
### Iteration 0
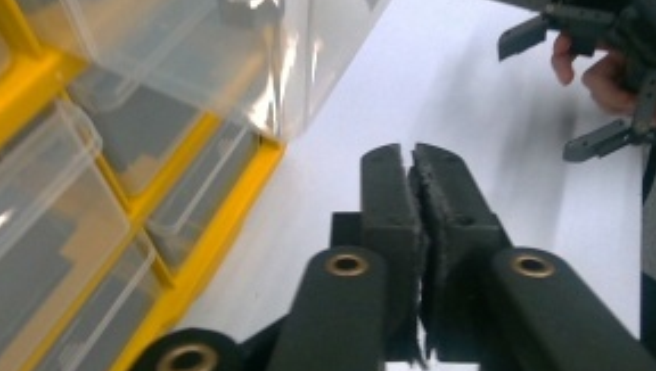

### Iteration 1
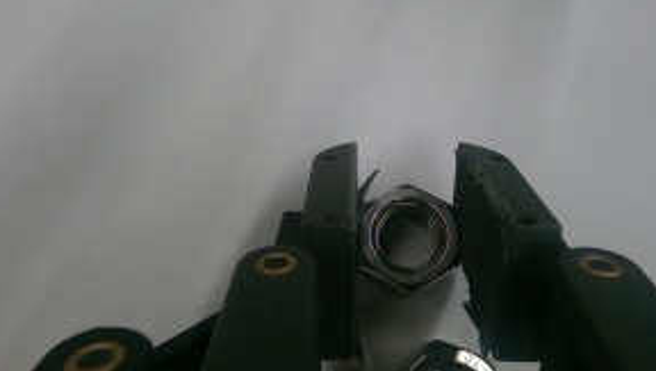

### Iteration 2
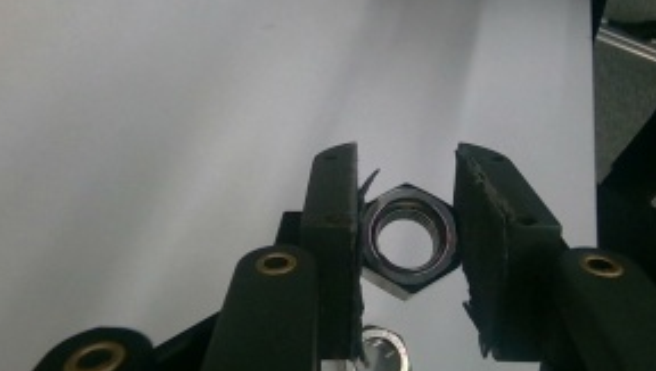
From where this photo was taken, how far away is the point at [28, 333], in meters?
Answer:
The range from the camera to the point at [28, 333] is 0.157 m.
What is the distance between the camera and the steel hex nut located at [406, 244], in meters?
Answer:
The camera sees the steel hex nut located at [406, 244] at a depth of 0.189 m.
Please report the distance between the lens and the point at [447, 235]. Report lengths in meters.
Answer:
The distance between the camera and the point at [447, 235] comes out to 0.090 m.
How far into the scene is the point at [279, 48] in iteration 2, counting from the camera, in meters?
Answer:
The point at [279, 48] in iteration 2 has a depth from the camera of 0.220 m.
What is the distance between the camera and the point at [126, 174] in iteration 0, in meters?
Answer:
Relative to the camera, the point at [126, 174] in iteration 0 sits at a depth of 0.223 m.
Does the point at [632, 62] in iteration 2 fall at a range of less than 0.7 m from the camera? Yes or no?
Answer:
no
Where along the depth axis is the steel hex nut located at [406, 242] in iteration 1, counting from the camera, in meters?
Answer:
In camera coordinates, the steel hex nut located at [406, 242] in iteration 1 has a depth of 0.094 m.
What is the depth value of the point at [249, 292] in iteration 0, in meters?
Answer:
The image puts the point at [249, 292] in iteration 0 at a depth of 0.343 m.
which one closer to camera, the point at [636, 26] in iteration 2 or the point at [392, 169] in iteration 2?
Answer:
Looking at the point at [636, 26] in iteration 2 and the point at [392, 169] in iteration 2, the camera sits closer to the point at [392, 169] in iteration 2.
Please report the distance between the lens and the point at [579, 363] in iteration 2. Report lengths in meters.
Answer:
The camera is separated from the point at [579, 363] in iteration 2 by 0.062 m.
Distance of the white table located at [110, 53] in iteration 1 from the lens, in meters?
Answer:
The z-distance from the camera to the white table located at [110, 53] in iteration 1 is 0.125 m.
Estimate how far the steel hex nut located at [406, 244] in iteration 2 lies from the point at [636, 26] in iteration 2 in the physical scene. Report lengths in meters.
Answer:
As the crow flies, the point at [636, 26] in iteration 2 to the steel hex nut located at [406, 244] in iteration 2 is 1.393 m.
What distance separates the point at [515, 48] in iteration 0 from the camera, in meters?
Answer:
The distance from the camera to the point at [515, 48] in iteration 0 is 0.354 m.
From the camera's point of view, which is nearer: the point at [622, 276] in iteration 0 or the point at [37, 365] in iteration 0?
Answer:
The point at [622, 276] in iteration 0 and the point at [37, 365] in iteration 0 differ in depth, and the closer of them is the point at [37, 365] in iteration 0.
